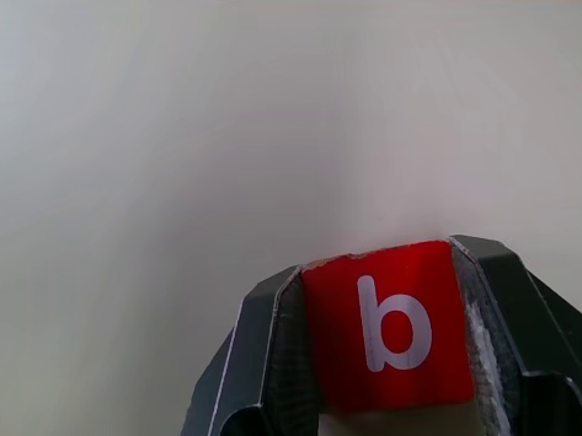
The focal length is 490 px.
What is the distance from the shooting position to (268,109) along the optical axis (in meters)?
0.137

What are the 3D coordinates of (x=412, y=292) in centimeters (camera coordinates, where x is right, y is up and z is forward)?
(2.4, -1.5, 9.4)

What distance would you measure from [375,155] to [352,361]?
5.5 cm

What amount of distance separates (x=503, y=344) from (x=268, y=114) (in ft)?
0.300

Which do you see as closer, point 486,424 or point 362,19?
point 486,424

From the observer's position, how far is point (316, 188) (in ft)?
0.405

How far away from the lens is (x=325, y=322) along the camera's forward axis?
0.099 metres

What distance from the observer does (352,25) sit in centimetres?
14.4

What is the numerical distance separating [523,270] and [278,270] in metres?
0.055

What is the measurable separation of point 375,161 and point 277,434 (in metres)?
0.076

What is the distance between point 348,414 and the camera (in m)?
0.098

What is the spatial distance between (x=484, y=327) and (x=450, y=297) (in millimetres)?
18

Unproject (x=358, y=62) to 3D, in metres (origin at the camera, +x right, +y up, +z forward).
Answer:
(0.019, 0.044, 0.138)

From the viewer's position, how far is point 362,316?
0.095m

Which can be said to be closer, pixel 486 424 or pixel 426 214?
pixel 486 424

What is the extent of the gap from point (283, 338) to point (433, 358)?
0.030 meters

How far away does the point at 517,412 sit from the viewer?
2.46 inches

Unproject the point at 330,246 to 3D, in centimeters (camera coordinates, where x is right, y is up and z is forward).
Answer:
(0.9, -0.7, 11.5)

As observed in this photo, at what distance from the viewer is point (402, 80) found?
0.435 feet

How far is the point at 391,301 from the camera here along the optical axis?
0.309 ft

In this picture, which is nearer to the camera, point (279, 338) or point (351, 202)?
point (279, 338)
